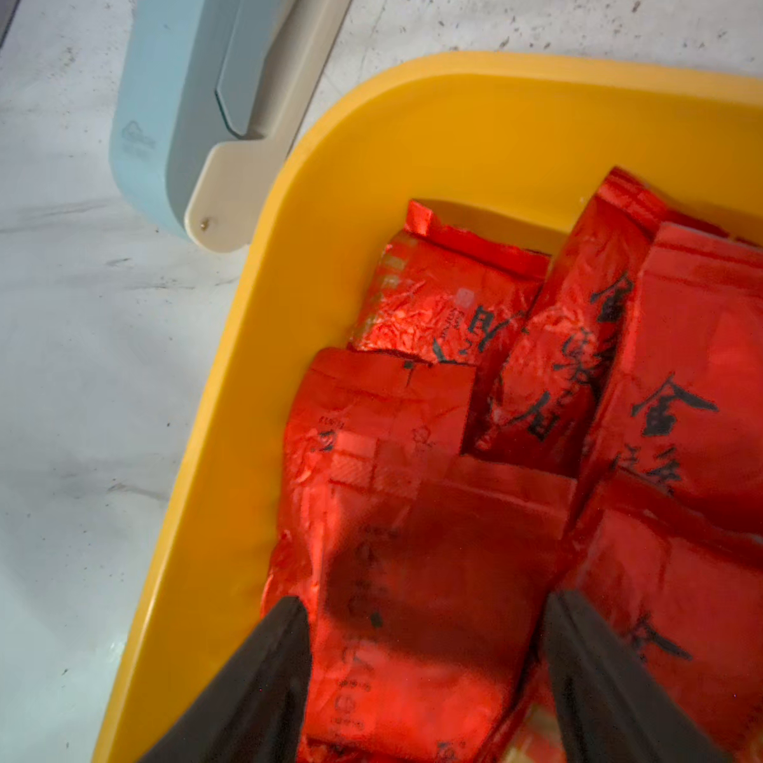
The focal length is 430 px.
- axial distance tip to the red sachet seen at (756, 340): 1.0 inches
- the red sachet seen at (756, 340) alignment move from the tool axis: 2.8 inches right; 2.0 inches up
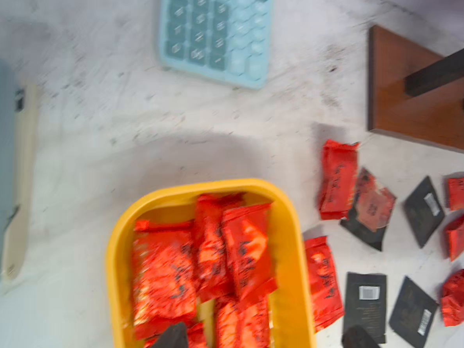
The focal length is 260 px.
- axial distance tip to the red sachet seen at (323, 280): 7.2 inches
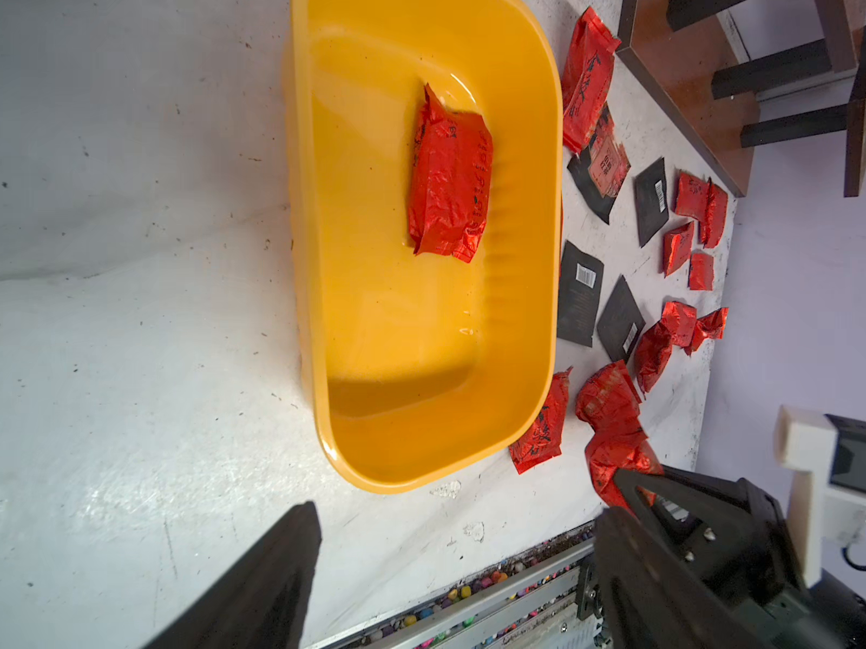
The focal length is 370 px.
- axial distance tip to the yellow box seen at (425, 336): 6.5 inches
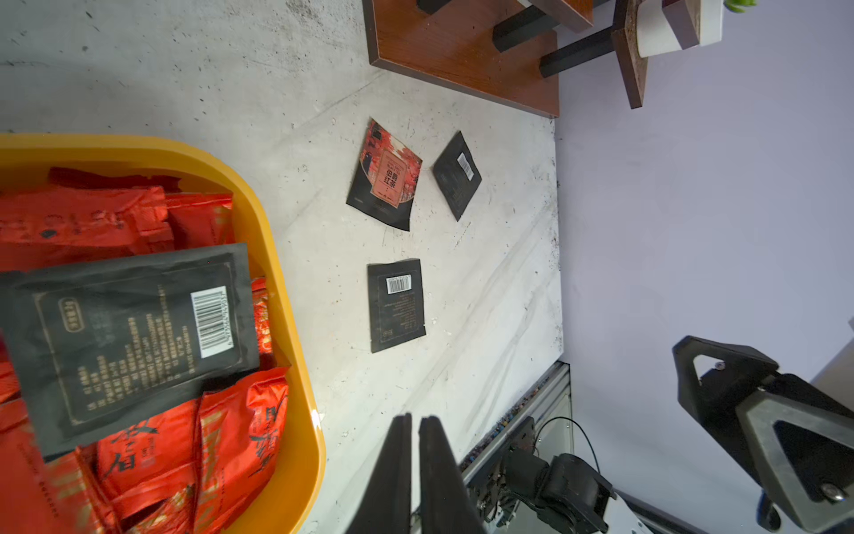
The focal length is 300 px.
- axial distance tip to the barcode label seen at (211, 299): 2.9 inches
